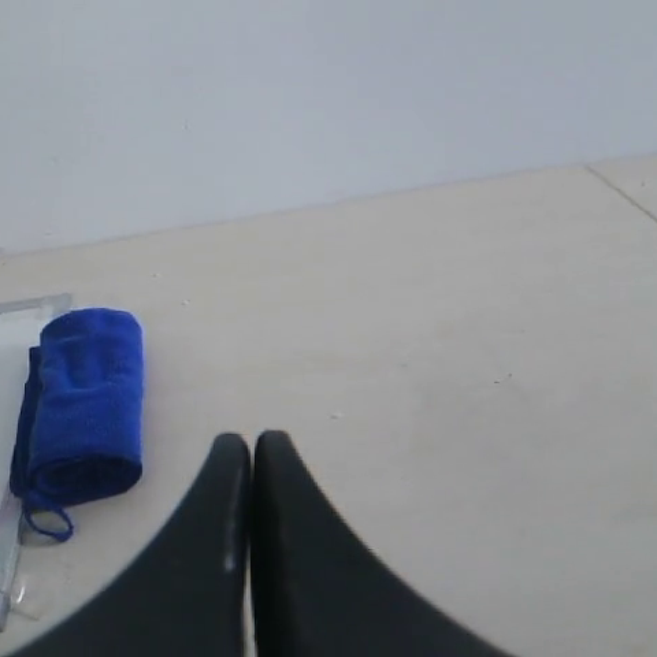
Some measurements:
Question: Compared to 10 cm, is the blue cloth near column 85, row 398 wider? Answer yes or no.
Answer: no

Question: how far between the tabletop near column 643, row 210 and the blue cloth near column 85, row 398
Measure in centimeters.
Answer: About 49.5 cm.

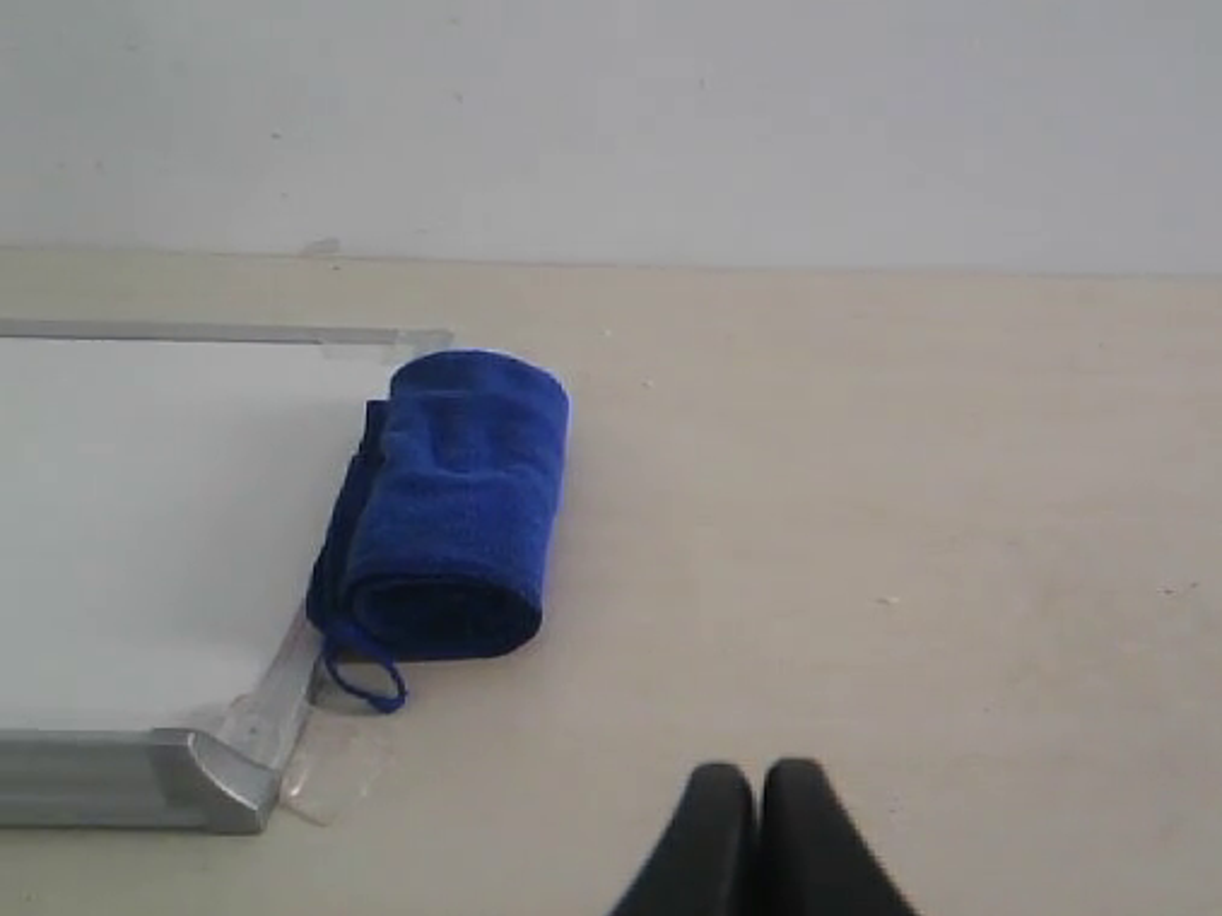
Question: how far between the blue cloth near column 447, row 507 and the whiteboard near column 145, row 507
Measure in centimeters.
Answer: About 14.9 cm.

